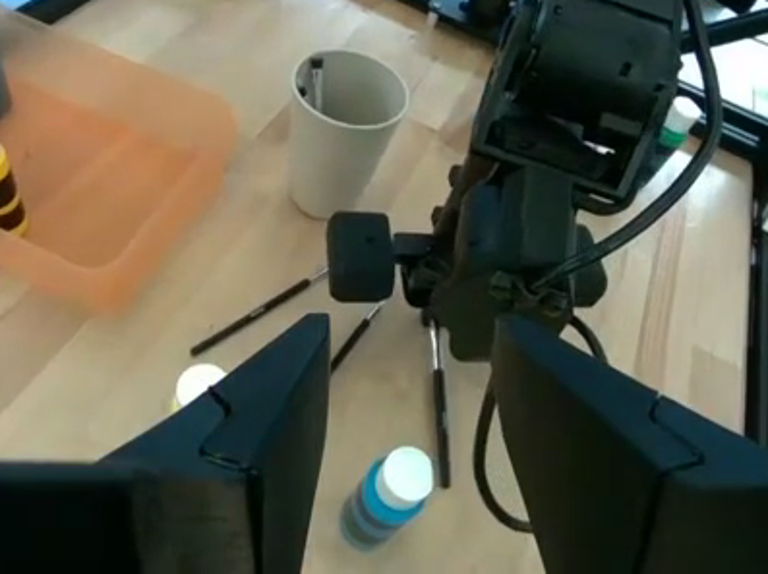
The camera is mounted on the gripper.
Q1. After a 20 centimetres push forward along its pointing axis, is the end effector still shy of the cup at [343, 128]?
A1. Yes

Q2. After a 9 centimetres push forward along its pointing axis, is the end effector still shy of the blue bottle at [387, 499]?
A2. Yes

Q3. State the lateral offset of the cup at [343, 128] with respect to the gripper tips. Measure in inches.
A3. left by 0.7

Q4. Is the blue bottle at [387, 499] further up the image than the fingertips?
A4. No

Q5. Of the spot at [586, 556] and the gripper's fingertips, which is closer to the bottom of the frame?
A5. The spot at [586, 556]

